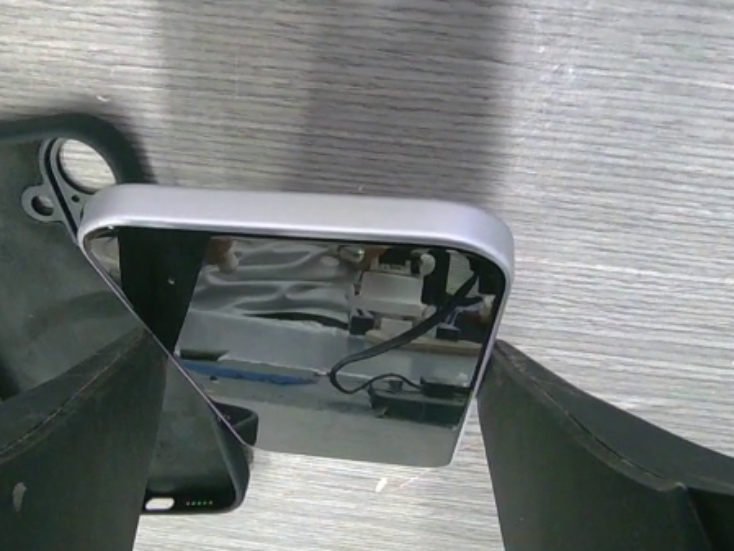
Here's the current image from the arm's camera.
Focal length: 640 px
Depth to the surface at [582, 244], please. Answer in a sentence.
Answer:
Judging by eye, the surface at [582, 244] is 17.6 centimeters from the camera.
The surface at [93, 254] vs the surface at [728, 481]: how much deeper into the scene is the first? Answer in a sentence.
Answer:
The surface at [93, 254] is more remote from the camera than the surface at [728, 481] by 3.5 centimeters.
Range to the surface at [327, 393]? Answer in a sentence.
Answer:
From the lens, the surface at [327, 393] is about 13.8 centimeters away.
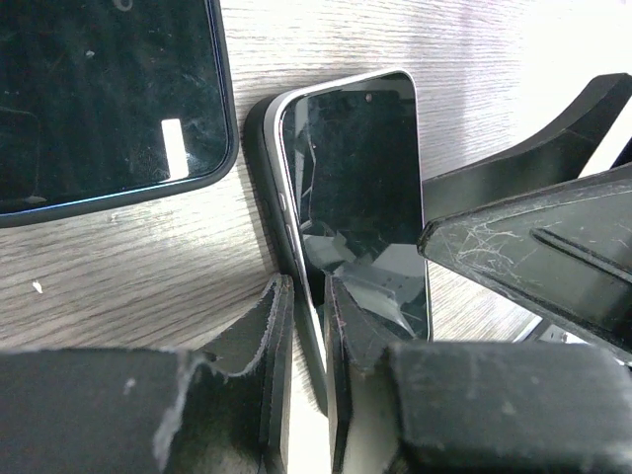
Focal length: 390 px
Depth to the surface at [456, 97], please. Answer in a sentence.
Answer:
Judging by eye, the surface at [456, 97] is 22.1 centimeters from the camera.
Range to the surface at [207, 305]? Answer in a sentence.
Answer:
From the lens, the surface at [207, 305] is about 13.3 centimeters away.
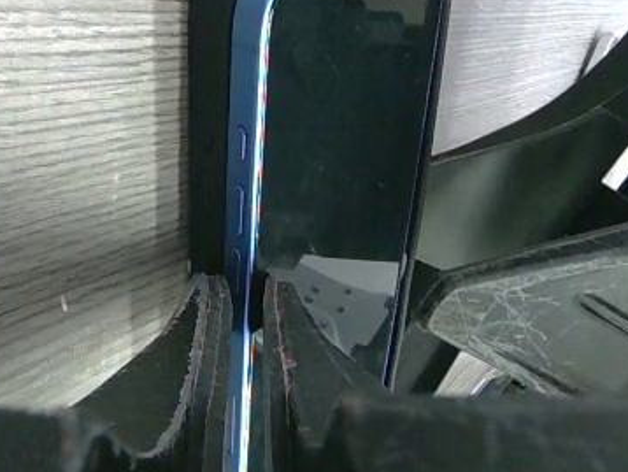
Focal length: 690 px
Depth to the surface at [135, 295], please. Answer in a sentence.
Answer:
Judging by eye, the surface at [135, 295] is 14.2 centimeters from the camera.
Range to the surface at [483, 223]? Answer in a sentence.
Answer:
From the lens, the surface at [483, 223] is about 21.6 centimeters away.
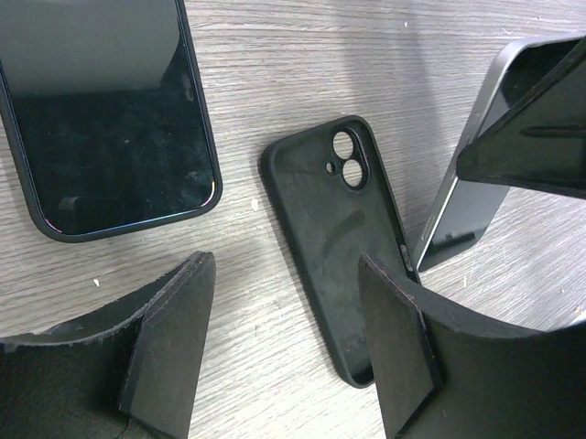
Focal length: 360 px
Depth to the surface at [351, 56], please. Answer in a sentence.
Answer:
Judging by eye, the surface at [351, 56] is 22.1 centimeters from the camera.
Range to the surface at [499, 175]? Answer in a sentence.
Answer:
From the lens, the surface at [499, 175] is about 16.1 centimeters away.
